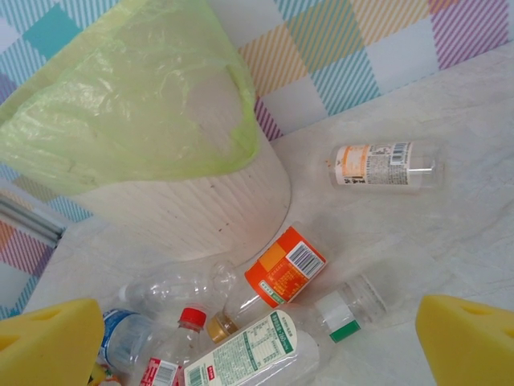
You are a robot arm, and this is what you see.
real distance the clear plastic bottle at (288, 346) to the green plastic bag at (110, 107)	24.2 centimetres
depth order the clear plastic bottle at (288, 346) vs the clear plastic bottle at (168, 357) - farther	the clear plastic bottle at (168, 357)
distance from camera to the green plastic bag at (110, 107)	23.9 centimetres
